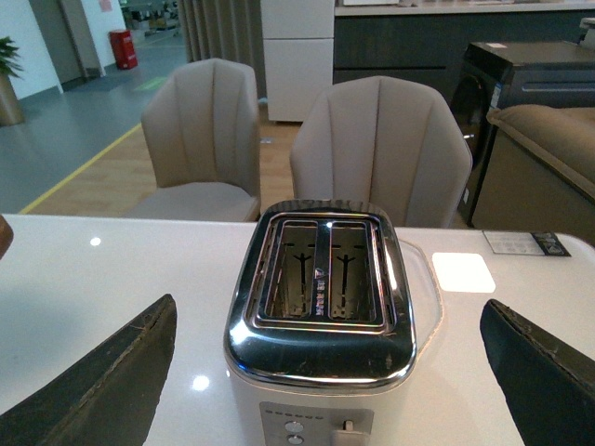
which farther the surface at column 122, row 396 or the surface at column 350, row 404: the surface at column 350, row 404
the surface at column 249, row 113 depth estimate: 49.3 inches
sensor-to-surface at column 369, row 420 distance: 10.9 inches
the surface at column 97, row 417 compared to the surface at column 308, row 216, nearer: the surface at column 97, row 417
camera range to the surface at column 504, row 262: 25.6 inches
